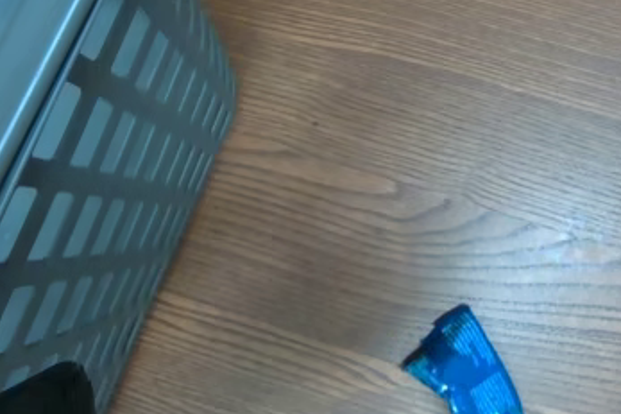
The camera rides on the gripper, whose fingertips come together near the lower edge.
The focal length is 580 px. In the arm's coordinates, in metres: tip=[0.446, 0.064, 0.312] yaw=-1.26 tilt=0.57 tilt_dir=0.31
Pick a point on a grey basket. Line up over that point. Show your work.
Grey basket: pixel (25, 85)
Where the gripper would land: (386, 292)
Offset right in the image ≈ -0.094 m
Offset up in the image ≈ 0.066 m
Image right, in the arm's axes = (cos(yaw), sin(yaw)) = (cos(-1.26), sin(-1.26)) = (0.306, -0.952)
Image up, in the arm's axes = (-sin(yaw), cos(yaw)) = (0.952, 0.306)
Move = offset right × image right + offset up × image up = -0.094 × (0.306, -0.952) + 0.066 × (0.952, 0.306) = (0.034, 0.110) m
Target = tip + move = (0.446, 0.064) + (0.034, 0.110) = (0.480, 0.174) m
Length of the move = √(0.034² + 0.110²) = 0.115 m
Lined up already (within 0.02 m)? 0.115 ≥ 0.02, so no
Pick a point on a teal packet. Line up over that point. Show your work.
Teal packet: pixel (455, 362)
Where the gripper would land: (386, 292)
Offset right in the image ≈ 0.046 m
Offset up in the image ≈ -0.044 m
Image right, in the arm's axes = (cos(yaw), sin(yaw)) = (cos(-1.26), sin(-1.26)) = (0.306, -0.952)
Image up, in the arm's axes = (-sin(yaw), cos(yaw)) = (0.952, 0.306)
Move = offset right × image right + offset up × image up = 0.046 × (0.306, -0.952) + (-0.044) × (0.952, 0.306) = (-0.028, -0.057) m
Target = tip + move = (0.446, 0.064) + (-0.028, -0.057) = (0.418, 0.007) m
Length of the move = √((-0.028)² + (-0.057)²) = 0.064 m
Lined up already (within 0.02 m)? 0.064 ≥ 0.02, so no
